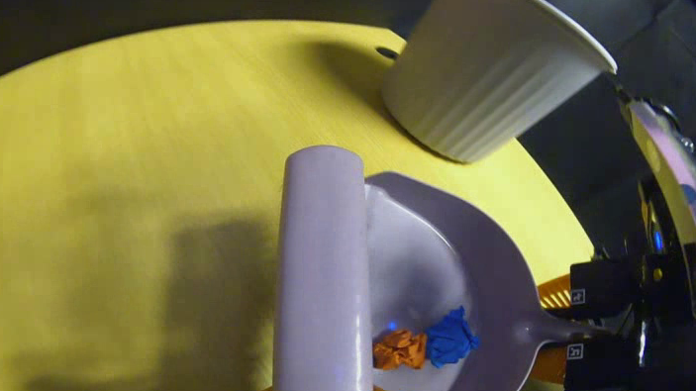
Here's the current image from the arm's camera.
closest to cam between the spot at <393, 264> and the spot at <203, 315>?
The nearer one is the spot at <203, 315>.
whether the spot at <173, 46> is farther from the viewer than the spot at <367, 365>
Reply YES or NO.
YES
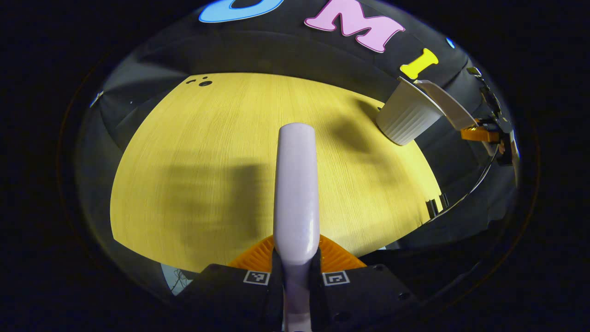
closest to cam between the spot at <180, 224> and the spot at <315, 70>?
The nearer one is the spot at <180, 224>.
whether the spot at <381, 150> is farther from the viewer than the spot at <374, 88>
Reply YES or NO.
NO
